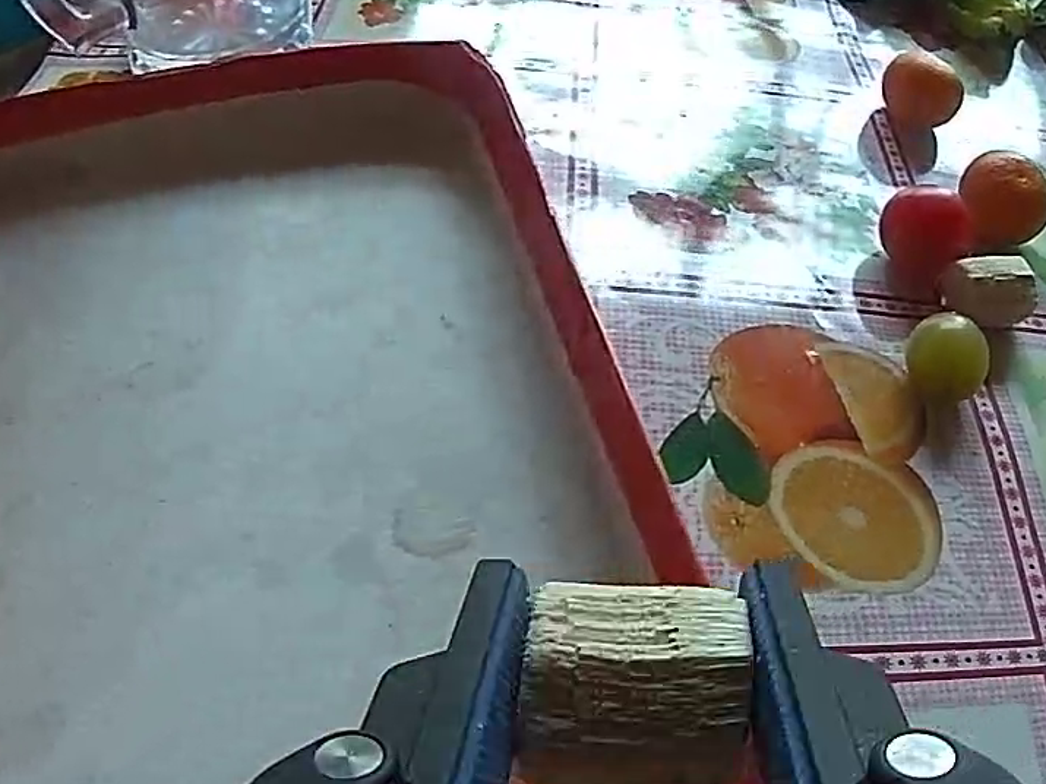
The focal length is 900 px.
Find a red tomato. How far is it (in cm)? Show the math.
Pixel: (922, 228)
Endpoints: (904, 187), (945, 269)
Span in pixels = √((945 − 904)² + (269 − 187)²) = 92 px
Real span ≈ 3.0 cm
Distance from the camera = focal length × real span ÷ span in pixels = 900 × 3.0 ÷ 92 = 29.3 cm
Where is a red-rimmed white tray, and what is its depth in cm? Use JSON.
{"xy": [199, 373], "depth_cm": 22.7}
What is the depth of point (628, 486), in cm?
20.9
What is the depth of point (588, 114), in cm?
33.4
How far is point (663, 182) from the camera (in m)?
0.313
